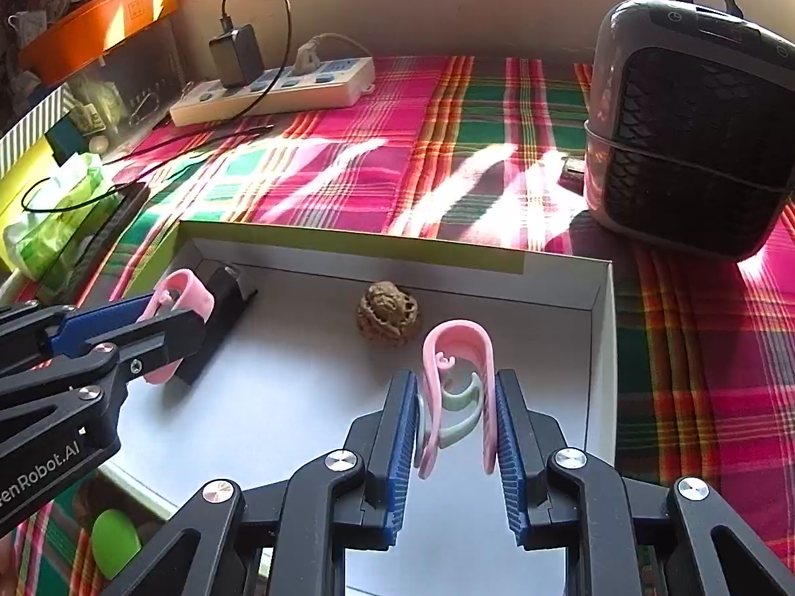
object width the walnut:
0.03 m
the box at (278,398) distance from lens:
0.17 m
